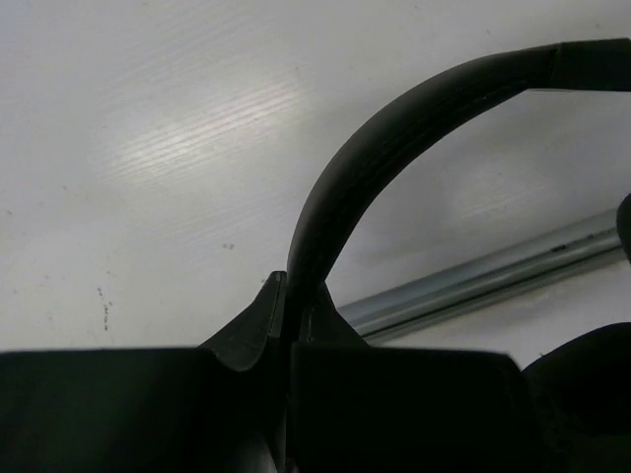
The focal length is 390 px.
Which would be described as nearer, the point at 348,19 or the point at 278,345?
the point at 278,345

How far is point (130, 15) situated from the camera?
0.863 feet

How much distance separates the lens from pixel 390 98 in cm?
28.0

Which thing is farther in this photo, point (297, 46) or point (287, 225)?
point (287, 225)

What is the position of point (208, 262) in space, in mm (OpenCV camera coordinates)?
(-87, 18, 316)

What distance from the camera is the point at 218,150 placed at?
0.290 metres

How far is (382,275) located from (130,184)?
211 mm

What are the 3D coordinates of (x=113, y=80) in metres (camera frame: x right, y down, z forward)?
(-0.145, -0.115, 0.275)

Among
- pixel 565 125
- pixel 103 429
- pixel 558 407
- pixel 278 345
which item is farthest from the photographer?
pixel 565 125

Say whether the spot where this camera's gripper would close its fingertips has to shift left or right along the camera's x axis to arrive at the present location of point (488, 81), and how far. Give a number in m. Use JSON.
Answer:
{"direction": "right", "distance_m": 0.047}

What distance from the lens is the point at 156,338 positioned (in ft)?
1.103

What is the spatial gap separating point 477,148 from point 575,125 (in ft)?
0.243

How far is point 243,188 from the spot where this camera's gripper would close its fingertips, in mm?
167

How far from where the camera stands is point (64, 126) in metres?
0.284

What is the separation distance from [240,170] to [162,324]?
0.151m

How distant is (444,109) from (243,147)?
0.714ft

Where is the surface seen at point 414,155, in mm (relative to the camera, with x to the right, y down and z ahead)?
(25, -21, 98)

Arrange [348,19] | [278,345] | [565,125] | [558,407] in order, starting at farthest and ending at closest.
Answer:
[565,125] → [348,19] → [558,407] → [278,345]

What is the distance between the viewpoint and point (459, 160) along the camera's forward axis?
293 mm

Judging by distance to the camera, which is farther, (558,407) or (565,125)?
(565,125)

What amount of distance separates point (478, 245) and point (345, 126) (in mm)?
144

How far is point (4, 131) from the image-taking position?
284mm

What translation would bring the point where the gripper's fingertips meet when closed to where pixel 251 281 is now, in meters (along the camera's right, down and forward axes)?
(-0.047, 0.018, 0.172)

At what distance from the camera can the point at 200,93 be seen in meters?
0.278

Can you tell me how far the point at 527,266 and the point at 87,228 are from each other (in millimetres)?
360

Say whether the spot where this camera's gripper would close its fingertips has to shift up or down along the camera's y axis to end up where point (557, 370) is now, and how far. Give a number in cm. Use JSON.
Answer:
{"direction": "down", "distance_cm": 3.9}

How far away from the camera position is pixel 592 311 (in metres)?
0.325
